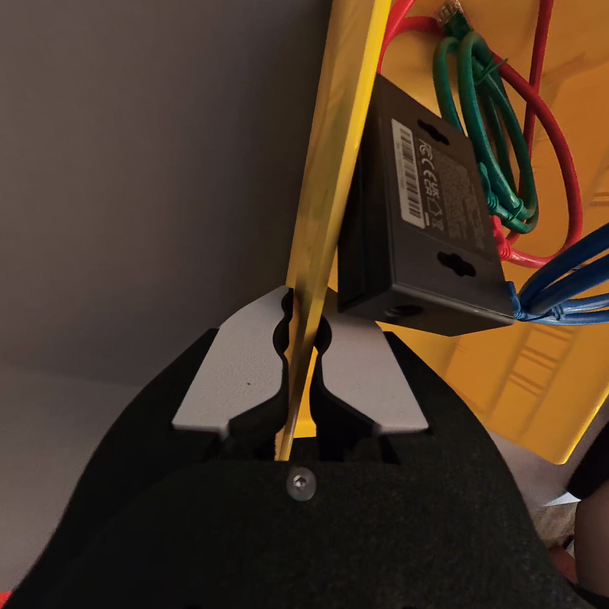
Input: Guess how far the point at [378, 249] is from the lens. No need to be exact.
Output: approx. 0.07 m
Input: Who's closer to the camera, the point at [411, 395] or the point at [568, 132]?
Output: the point at [411, 395]
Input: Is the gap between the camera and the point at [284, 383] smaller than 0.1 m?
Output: yes
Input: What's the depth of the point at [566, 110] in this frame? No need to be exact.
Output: approx. 0.18 m
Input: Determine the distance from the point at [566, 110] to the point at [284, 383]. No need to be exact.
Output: approx. 0.27 m
